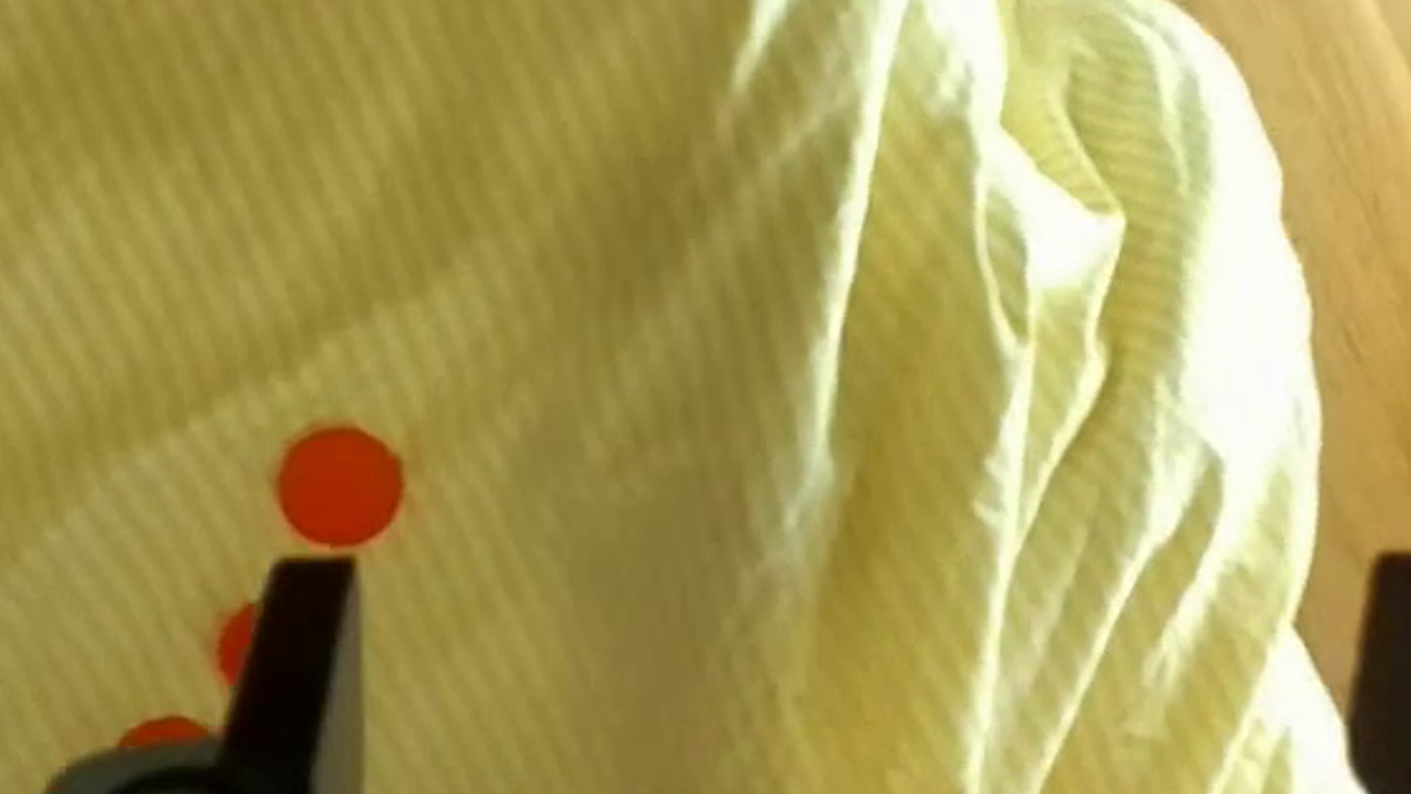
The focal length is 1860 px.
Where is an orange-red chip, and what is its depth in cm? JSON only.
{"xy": [338, 478], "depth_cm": 48.9}
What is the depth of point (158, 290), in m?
0.480
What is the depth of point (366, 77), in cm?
46.9
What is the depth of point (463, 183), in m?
0.472
